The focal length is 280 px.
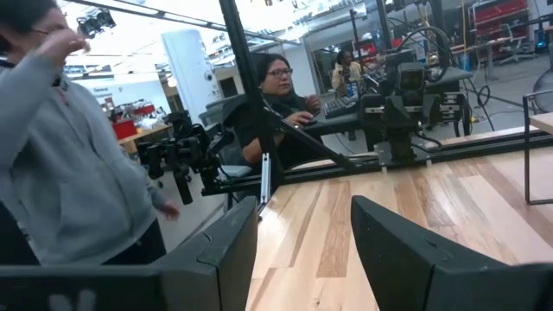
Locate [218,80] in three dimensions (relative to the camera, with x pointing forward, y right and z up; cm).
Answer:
(419.3, -88.4, 114.2)

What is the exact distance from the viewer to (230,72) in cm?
429.8

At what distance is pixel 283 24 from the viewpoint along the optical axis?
4.573 meters

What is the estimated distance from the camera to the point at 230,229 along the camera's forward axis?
0.253 ft

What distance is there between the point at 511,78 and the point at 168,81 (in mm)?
4889

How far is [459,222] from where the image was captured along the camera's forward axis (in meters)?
0.454

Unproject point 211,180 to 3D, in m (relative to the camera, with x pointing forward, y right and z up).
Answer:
(0.918, -0.216, -0.077)

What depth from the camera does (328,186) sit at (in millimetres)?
743

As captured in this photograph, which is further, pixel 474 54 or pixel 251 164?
pixel 474 54

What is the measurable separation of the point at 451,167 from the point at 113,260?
851 millimetres

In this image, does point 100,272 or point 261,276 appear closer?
point 100,272

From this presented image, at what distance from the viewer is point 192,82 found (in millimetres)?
4020

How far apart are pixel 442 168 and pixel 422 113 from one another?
7.88 inches

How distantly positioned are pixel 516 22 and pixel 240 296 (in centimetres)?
546.3

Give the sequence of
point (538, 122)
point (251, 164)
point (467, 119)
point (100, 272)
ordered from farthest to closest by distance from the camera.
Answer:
point (467, 119), point (251, 164), point (538, 122), point (100, 272)

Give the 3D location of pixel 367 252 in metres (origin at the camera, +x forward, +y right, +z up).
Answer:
(0.092, 0.030, -0.031)

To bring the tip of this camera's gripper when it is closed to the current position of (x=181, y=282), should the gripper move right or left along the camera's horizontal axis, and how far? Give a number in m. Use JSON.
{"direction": "left", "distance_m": 0.025}

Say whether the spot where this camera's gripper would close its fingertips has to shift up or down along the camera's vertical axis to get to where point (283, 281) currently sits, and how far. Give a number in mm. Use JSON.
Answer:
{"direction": "down", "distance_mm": 173}

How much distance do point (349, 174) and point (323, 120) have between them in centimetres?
56.1

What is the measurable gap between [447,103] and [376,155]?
1.035 feet

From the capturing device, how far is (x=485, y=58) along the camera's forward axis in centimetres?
406.0

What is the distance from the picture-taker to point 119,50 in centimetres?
398.4

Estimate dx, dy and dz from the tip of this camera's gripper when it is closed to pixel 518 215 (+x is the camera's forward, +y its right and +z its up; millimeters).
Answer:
(323, 363, -72)

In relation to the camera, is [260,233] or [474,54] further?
[474,54]

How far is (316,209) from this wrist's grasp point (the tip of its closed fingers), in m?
0.536

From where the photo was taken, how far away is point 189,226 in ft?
9.108

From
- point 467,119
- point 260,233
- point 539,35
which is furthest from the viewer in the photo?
point 539,35
